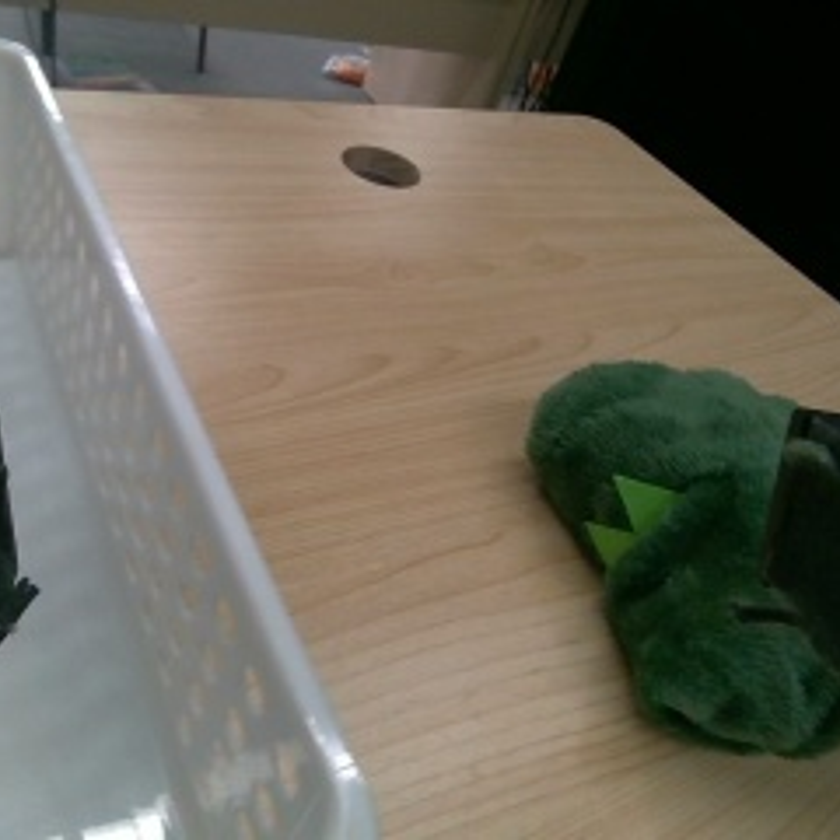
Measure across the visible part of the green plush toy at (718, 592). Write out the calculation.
Real size ~ 12.9 cm
Opposite edges: (635, 361), (776, 753)
Apparent size = sqrt((776 - 635)**2 + (753 - 361)**2) = 417 px
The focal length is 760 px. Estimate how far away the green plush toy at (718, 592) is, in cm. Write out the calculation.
Distance from the camera = focal length * real size / apparent size = 760 * 12.9 / 417 = 23.5 cm
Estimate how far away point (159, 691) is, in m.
0.191
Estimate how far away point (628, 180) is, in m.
0.533
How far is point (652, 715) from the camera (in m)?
0.228
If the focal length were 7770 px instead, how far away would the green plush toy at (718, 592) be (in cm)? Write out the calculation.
Distance from the camera = focal length * real size / apparent size = 7770 * 12.9 / 417 = 240.4 cm
